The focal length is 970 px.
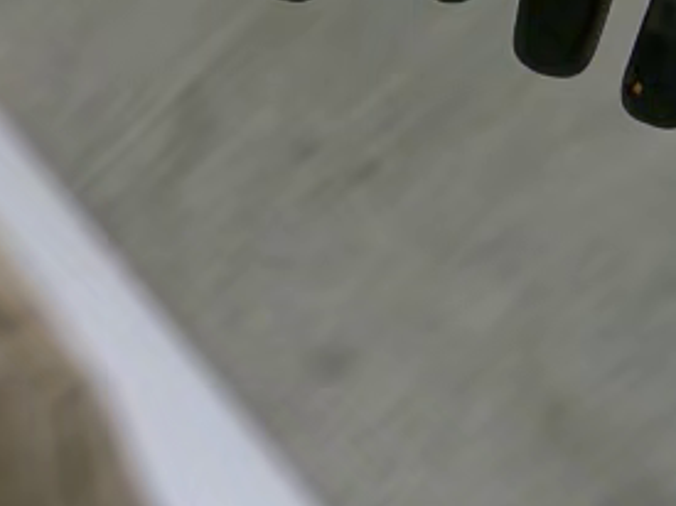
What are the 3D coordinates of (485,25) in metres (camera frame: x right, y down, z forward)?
(0.087, -0.135, 0.605)

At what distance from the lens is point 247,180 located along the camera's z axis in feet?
2.111

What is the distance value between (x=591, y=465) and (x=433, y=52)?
10.55 inches

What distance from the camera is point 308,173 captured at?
2.076 feet

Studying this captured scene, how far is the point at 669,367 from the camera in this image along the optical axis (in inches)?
22.69

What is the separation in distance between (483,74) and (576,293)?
0.469 ft

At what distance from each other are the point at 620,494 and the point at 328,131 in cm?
28.6

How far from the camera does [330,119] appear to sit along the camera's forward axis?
2.064 ft

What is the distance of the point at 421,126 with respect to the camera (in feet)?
2.015

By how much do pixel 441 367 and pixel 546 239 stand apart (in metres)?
0.100

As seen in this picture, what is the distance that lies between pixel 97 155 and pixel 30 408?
1.380 feet

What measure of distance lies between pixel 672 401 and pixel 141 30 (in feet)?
1.358

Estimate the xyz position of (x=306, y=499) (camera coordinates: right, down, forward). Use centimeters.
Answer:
(-2.1, 16.2, 62.5)

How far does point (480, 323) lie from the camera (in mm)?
604

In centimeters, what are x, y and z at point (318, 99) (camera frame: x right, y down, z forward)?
(-1.4, -9.7, 63.1)

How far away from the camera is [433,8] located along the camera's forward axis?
0.613 meters

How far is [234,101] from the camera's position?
2.117 ft

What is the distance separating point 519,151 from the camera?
599 millimetres
